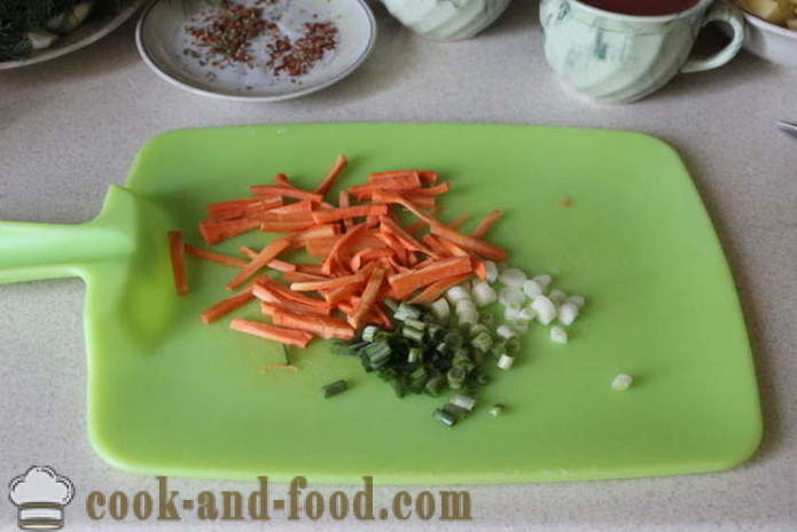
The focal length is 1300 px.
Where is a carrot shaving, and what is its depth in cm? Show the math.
Location: (272, 333)
Edge pixels: (229, 322), (312, 338)
Apparent span = √((312 - 229)² + (338 - 322)²) = 85 px
Actual span ≈ 4.1 cm
Distance from the camera = focal length · actual span / apparent span = 1300 · 4.1 / 85 = 62.7 cm
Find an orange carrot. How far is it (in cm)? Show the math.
Location: (310, 323)
Edge pixels: (263, 310), (353, 334)
Apparent span = √((353 - 263)² + (334 - 310)²) = 93 px
Actual span ≈ 4.6 cm
Distance from the camera = focal length · actual span / apparent span = 1300 · 4.6 / 93 = 64.3 cm
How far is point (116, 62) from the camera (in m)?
0.827
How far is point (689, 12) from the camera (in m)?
0.724
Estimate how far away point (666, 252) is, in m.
0.680
